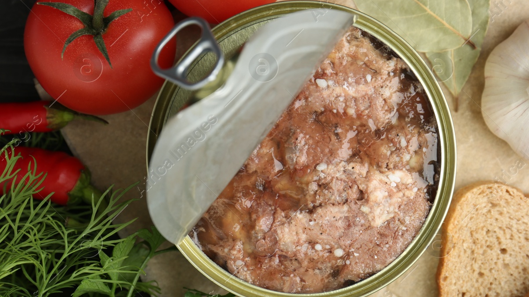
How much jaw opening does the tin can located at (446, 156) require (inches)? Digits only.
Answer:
4.4
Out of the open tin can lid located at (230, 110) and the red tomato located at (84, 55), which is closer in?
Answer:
open tin can lid
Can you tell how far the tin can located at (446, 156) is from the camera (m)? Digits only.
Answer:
0.234
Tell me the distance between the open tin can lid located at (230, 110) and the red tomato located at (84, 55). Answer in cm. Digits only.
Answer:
7.1
